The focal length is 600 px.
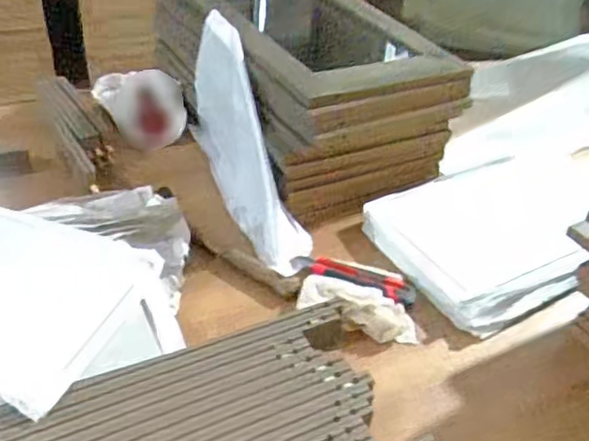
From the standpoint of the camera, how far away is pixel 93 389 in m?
0.582

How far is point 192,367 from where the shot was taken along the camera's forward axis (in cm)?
62.2

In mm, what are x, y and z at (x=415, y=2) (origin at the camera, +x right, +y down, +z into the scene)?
(338, -607, 1686)

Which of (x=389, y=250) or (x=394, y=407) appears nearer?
(x=394, y=407)

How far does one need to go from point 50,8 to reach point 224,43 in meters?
1.377

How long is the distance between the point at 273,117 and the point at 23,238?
36.1 cm

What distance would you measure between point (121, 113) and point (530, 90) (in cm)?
78.7

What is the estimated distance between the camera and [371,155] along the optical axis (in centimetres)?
88.2

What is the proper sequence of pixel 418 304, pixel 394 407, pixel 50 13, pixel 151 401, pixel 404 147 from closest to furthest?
1. pixel 151 401
2. pixel 394 407
3. pixel 418 304
4. pixel 404 147
5. pixel 50 13

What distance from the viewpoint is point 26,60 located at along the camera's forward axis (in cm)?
205.9

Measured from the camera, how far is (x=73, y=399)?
0.571m

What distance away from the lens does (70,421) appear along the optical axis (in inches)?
21.87

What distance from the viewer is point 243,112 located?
89.9cm

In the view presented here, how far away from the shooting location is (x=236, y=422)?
0.579 metres

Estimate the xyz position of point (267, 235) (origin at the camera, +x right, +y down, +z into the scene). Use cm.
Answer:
(-3.8, 2.1, 83.3)

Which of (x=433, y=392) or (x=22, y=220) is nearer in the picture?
(x=433, y=392)

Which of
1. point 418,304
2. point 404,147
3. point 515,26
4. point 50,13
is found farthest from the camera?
point 50,13

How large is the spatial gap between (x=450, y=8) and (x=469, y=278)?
107.8cm

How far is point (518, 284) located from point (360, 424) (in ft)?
0.966

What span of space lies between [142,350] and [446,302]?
0.377 m

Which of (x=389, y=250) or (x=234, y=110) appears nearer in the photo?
(x=389, y=250)

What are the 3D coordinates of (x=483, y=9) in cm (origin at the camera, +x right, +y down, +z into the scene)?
(48.2, -53.9, 154.2)

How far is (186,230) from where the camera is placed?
0.806m
